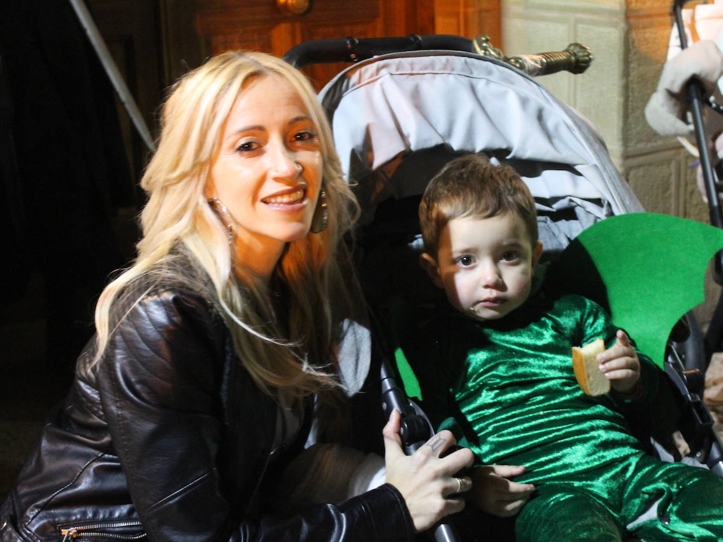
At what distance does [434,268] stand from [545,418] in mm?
305

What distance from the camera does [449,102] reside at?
1.59 meters

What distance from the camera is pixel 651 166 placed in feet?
9.70

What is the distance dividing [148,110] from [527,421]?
1882 millimetres

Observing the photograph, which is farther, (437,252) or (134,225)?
(134,225)

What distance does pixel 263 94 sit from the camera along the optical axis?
1.18 metres

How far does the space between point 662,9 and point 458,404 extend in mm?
1880

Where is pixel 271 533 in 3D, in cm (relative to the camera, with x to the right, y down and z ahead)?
(-11, 33, 113)

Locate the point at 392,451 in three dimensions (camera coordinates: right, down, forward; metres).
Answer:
(0.04, 0.25, 1.26)

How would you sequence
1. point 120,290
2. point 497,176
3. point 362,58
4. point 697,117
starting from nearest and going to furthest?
1. point 120,290
2. point 497,176
3. point 362,58
4. point 697,117

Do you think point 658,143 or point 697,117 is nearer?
point 697,117

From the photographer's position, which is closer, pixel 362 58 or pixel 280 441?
pixel 280 441

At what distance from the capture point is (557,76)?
2.99m

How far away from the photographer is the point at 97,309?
45.8 inches

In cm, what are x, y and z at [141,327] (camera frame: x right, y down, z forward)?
(-27, 7, 109)

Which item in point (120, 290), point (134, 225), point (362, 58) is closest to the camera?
point (120, 290)

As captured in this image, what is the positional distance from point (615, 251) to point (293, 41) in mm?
1765

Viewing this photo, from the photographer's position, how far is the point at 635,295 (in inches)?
60.8

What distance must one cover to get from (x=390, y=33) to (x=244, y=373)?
7.37ft

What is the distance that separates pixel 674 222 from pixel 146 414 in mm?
920

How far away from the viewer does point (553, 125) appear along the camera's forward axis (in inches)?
64.7

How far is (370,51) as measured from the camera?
167 cm

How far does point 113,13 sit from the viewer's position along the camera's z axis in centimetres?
271
